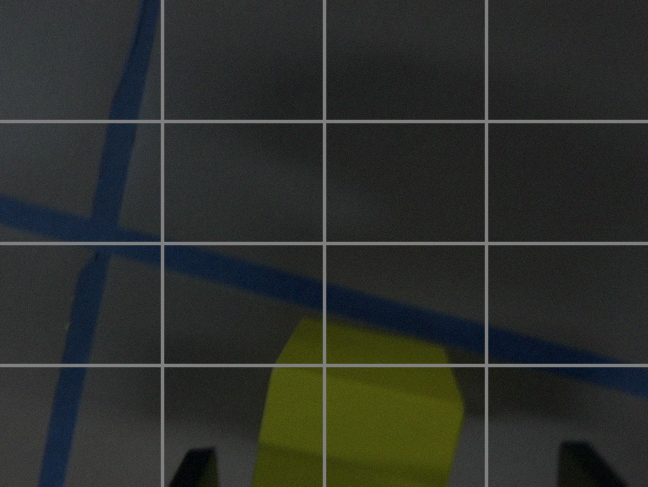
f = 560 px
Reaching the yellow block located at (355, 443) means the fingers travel one centimetre to the left, one centimetre up and two centimetres back.
